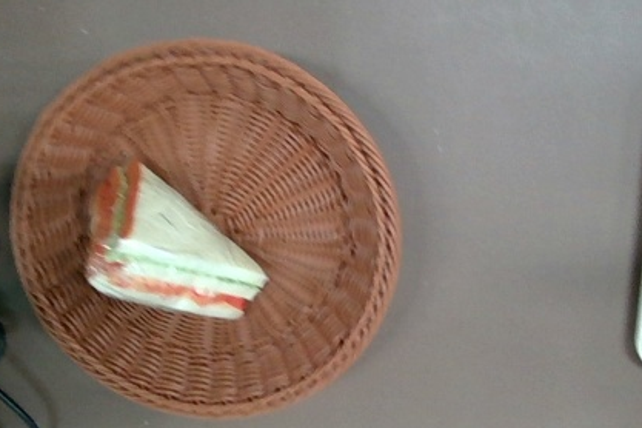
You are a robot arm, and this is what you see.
Input: In physical terms, which is narrower: the sandwich @ [170, 251] or the round reddish-brown wicker basket @ [314, 182]?
Output: the sandwich
Input: Relative to the round reddish-brown wicker basket @ [314, 182], where is the sandwich @ [170, 251] along the camera's left/right, up/down and forward/back axes?
Output: left by 3.8 inches / down by 2.2 inches / back by 3.1 inches
